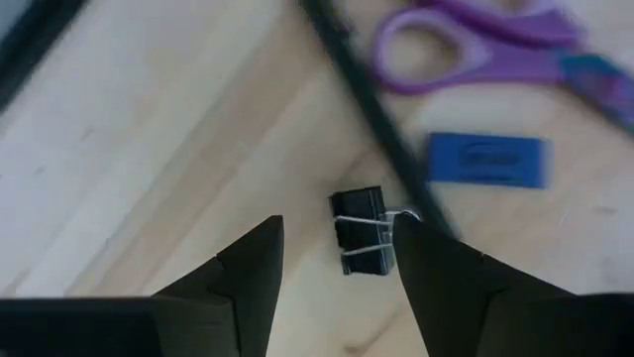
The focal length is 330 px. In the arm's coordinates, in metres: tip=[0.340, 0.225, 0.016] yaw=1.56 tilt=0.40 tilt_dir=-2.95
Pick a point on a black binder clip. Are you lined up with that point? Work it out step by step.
Black binder clip: at (360, 230)
Going straight down, the gripper lands at: (346, 228)
Error right in the image ≈ 0.005 m
Error up in the image ≈ -0.001 m
Image right, in the arm's axes = (cos(yaw), sin(yaw)) = (cos(1.56), sin(1.56)) = (0.011, 1.000)
Image up, in the arm's axes = (-sin(yaw), cos(yaw)) = (-1.000, 0.011)
Move = error right × image right + error up × image up = 0.005 × (0.011, 1.000) + (-0.001) × (-1.000, 0.011) = (0.001, 0.005) m
Goal = tip + move = (0.340, 0.225) + (0.001, 0.005) = (0.341, 0.230) m
Length of the move = √(0.001² + 0.005²) = 0.005 m
Lined up (within 0.02 m)? 0.005 < 0.02, so yes
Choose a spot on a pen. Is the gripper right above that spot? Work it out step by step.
Pen: at (370, 118)
Going straight down, the gripper lands at: (346, 228)
Error right in the image ≈ 0.010 m
Error up in the image ≈ 0.043 m
Image right, in the arm's axes = (cos(yaw), sin(yaw)) = (cos(1.56), sin(1.56)) = (0.011, 1.000)
Image up, in the arm's axes = (-sin(yaw), cos(yaw)) = (-1.000, 0.011)
Move = error right × image right + error up × image up = 0.010 × (0.011, 1.000) + 0.043 × (-1.000, 0.011) = (-0.043, 0.010) m
Goal = tip + move = (0.340, 0.225) + (-0.043, 0.010) = (0.297, 0.235) m
Length of the move = √((-0.043)² + 0.010²) = 0.044 m
Lined up (within 0.02 m)? 0.044 ≥ 0.02, so no
